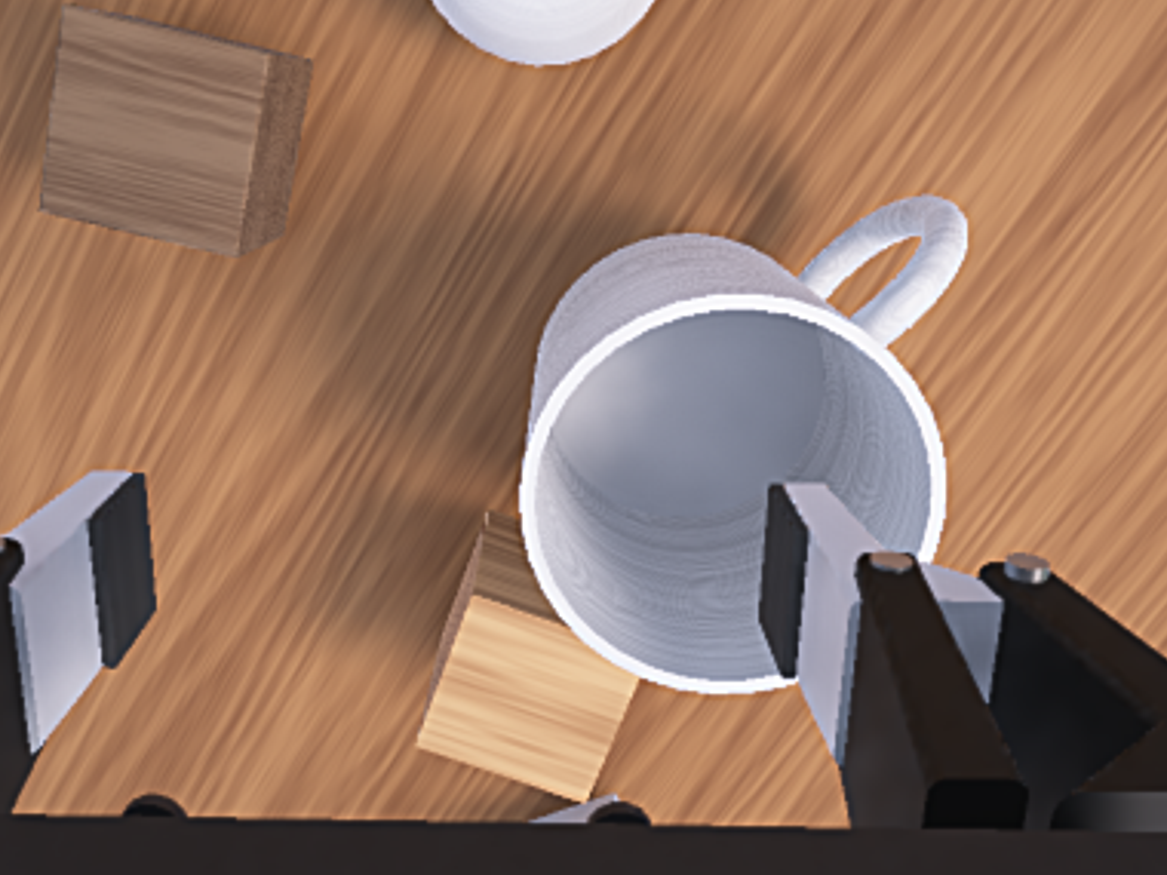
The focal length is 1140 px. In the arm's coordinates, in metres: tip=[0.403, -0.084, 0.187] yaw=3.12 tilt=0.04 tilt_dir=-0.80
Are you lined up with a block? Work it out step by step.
Block: at (520, 676)
Where the gripper would land: (517, 307)
Offset right in the image ≈ 0.005 m
Offset up in the image ≈ -0.089 m
Image right, in the arm's axes = (cos(yaw), sin(yaw)) = (cos(3.12), sin(3.12)) = (-1.000, 0.022)
Image up, in the arm's axes = (-sin(yaw), cos(yaw)) = (-0.022, -1.000)
Move = offset right × image right + offset up × image up = 0.005 × (-1.000, 0.022) + (-0.089) × (-0.022, -1.000) = (-0.003, 0.089) m
Target = tip + move = (0.403, -0.084) + (-0.003, 0.089) = (0.400, 0.005) m
Length of the move = √((-0.003)² + 0.089²) = 0.089 m
Lined up (within 0.02 m)? 0.089 ≥ 0.02, so no
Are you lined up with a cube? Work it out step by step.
Cube: at (173, 133)
Where the gripper would land: (517, 307)
Offset right in the image ≈ -0.085 m
Offset up in the image ≈ 0.051 m
Image right, in the arm's axes = (cos(yaw), sin(yaw)) = (cos(3.12), sin(3.12)) = (-1.000, 0.022)
Image up, in the arm's axes = (-sin(yaw), cos(yaw)) = (-0.022, -1.000)
Move = offset right × image right + offset up × image up = -0.085 × (-1.000, 0.022) + 0.051 × (-0.022, -1.000) = (0.084, -0.053) m
Target = tip + move = (0.403, -0.084) + (0.084, -0.053) = (0.487, -0.137) m
Length of the move = √(0.084² + (-0.053)²) = 0.099 m
Lined up (within 0.02 m)? 0.099 ≥ 0.02, so no
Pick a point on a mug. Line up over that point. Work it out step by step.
Mug: at (723, 434)
Where the gripper would land: (517, 307)
Offset right in the image ≈ 0.064 m
Offset up in the image ≈ -0.038 m
Image right, in the arm's axes = (cos(yaw), sin(yaw)) = (cos(3.12), sin(3.12)) = (-1.000, 0.022)
Image up, in the arm's axes = (-sin(yaw), cos(yaw)) = (-0.022, -1.000)
Move = offset right × image right + offset up × image up = 0.064 × (-1.000, 0.022) + (-0.038) × (-0.022, -1.000) = (-0.063, 0.039) m
Target = tip + move = (0.403, -0.084) + (-0.063, 0.039) = (0.340, -0.045) m
Length of the move = √((-0.063)² + 0.039²) = 0.074 m
Lined up before the move (within 0.02 m)? 0.074 ≥ 0.02, so no
